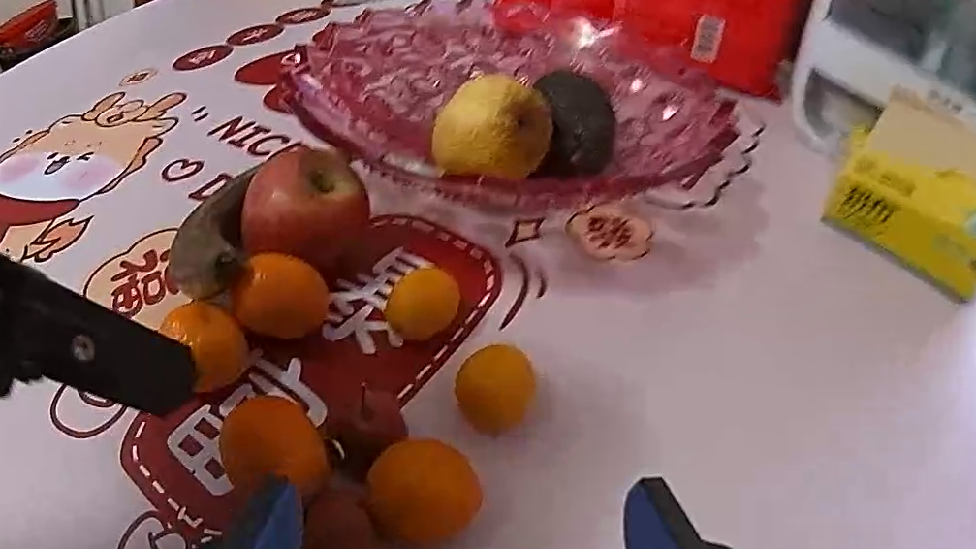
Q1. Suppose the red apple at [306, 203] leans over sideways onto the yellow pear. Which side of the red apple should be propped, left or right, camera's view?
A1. Right

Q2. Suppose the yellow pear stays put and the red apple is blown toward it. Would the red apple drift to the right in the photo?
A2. Yes

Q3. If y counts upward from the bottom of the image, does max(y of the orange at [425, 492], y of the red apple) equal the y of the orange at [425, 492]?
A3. No

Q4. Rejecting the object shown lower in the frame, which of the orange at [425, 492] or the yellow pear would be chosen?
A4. The yellow pear

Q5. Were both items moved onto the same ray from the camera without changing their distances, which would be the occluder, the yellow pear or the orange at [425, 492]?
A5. The orange

